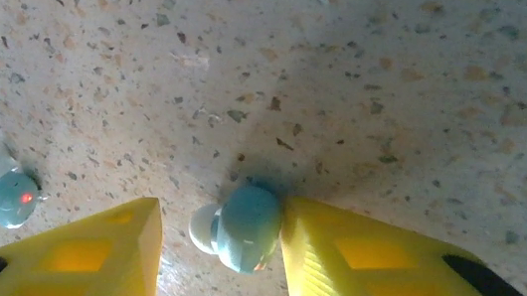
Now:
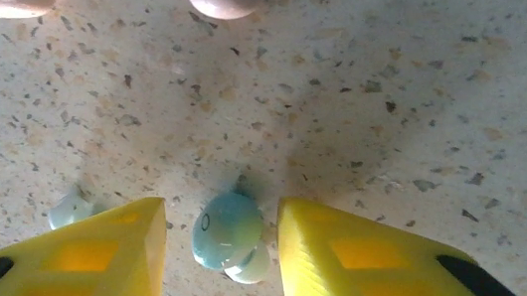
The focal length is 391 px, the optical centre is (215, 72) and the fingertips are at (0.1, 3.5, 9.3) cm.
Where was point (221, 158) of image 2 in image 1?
[84, 105]
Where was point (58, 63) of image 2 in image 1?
out of view
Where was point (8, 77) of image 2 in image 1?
out of view
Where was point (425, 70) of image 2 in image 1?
out of view
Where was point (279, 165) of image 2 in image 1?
[125, 107]
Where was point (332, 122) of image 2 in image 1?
[147, 59]
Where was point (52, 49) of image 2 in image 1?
out of view
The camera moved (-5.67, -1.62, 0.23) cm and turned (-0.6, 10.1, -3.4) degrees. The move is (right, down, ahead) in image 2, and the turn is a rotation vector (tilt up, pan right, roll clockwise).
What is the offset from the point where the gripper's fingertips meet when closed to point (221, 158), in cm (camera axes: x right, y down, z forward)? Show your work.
In image 1: (84, 105)
Lens distortion: small
Corrected for the turn = (84, 105) rotated by (0.6, -10.1, 3.4) degrees = (0, 93)
Shift in x = 0 - 221 = -221 px
Pixels from centre = 0 - 215 = -215 px
Depth = (focal length * move right - pixels from centre * move ahead) / shift = (391 * (-5.67) - (-215) * 0.23) / (-221) = (-2216.97 - (-49.45)) / (-221) = -2167.52 / (-221) = 9.8 cm
Right of the camera = (x - centre x) * depth / focal length = (221 - 215) * 9.8 / 391 = 0.2 cm
Down from the camera = (y - centre y) * depth / focal length = (158 - 72) * 9.8 / 391 = 2.2 cm
Offset = (right, down, depth) - fingertips = (0.2, 2.2, 9.8) - (0.1, 3.5, 9.3) = (0.1, -1.3, 0.5) cm
Between the fingers? maybe
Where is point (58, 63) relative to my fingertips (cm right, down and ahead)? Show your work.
In image 1: out of view, so can't triangulate
Depth by eye ~ 10.0 cm
Right of the camera = (x - centre x) * depth / focal length = (58 - 215) * 10.0 / 391 = -4.0 cm
Down from the camera = (y - centre y) * depth / focal length = (63 - 72) * 10.0 / 391 = -0.2 cm
Offset = (right, down, depth) - fingertips = (-4.0, -0.2, 10.0) - (0.1, 3.5, 9.3) = (-4.1, -3.7, 0.7) cm
Between the fingers? no
